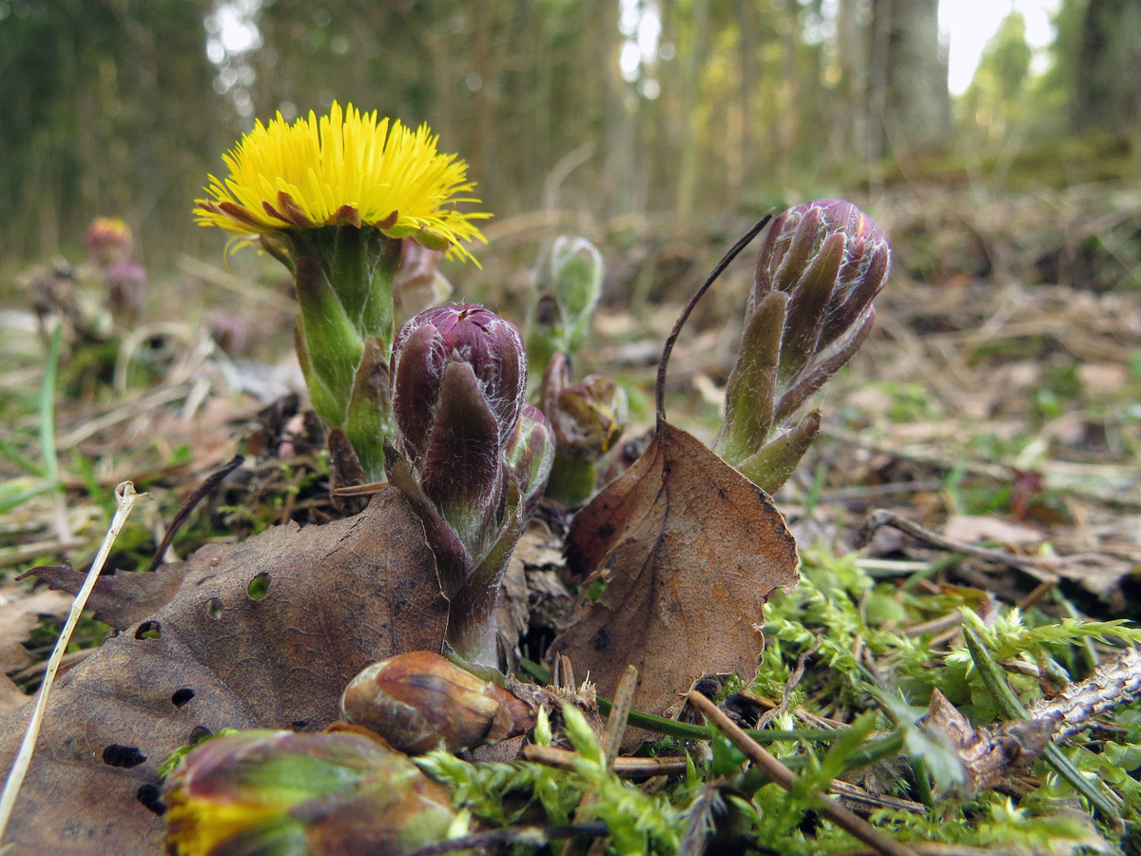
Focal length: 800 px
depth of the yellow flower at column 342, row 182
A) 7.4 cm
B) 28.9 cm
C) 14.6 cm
A
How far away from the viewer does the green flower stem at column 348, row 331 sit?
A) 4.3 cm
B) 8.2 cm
B
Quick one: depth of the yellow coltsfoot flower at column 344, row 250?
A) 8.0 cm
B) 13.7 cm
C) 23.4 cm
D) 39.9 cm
A
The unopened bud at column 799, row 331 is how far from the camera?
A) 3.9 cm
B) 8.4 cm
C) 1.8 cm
B
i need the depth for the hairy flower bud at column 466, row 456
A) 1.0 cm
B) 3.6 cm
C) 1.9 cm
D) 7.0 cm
D
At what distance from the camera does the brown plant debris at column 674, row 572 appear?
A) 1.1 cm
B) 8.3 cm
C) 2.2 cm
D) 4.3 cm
B
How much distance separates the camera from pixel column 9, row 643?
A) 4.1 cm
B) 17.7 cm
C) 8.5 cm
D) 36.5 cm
C
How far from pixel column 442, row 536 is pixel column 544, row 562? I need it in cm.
2.2 cm
